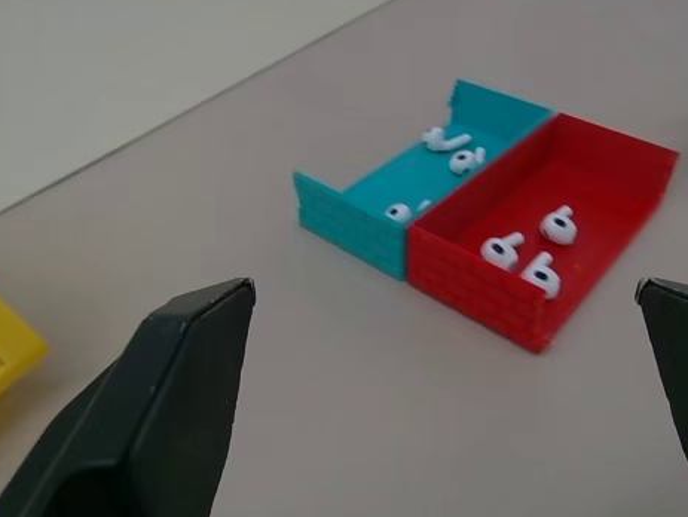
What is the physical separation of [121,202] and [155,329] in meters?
0.285

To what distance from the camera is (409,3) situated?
0.581 m

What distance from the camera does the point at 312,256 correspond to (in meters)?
0.294

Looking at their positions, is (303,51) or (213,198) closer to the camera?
(213,198)

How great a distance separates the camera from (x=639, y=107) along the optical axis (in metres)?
0.403

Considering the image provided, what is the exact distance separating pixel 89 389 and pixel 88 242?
0.267m

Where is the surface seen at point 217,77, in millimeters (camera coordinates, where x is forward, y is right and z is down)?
(465, -97, -141)

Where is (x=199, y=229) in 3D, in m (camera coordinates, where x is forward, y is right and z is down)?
(0.318, -0.076, -0.015)

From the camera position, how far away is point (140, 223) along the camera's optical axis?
0.325 metres

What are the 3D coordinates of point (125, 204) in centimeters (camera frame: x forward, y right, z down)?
(34.1, -12.3, -3.1)

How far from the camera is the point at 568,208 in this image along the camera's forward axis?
11.77 inches

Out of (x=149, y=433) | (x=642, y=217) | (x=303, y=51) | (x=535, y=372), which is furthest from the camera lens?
(x=303, y=51)

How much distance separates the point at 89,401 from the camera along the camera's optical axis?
6.8cm

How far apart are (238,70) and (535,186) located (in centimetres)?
26.4

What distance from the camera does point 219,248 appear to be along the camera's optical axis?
0.303 metres

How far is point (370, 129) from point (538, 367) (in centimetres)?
21.7

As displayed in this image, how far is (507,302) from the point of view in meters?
0.236

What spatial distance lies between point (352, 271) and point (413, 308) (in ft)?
0.124

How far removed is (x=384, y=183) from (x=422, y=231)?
0.304 feet

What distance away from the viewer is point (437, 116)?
405mm

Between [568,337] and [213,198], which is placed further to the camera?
[213,198]

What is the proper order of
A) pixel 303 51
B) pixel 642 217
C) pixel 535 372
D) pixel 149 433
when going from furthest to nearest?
pixel 303 51 > pixel 642 217 > pixel 535 372 > pixel 149 433
